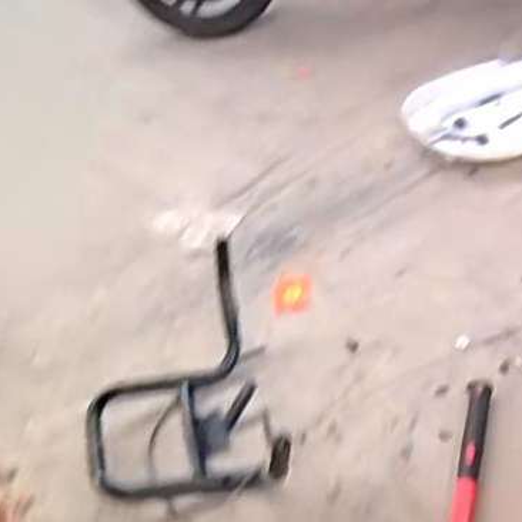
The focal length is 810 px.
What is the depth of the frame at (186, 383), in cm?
92.6
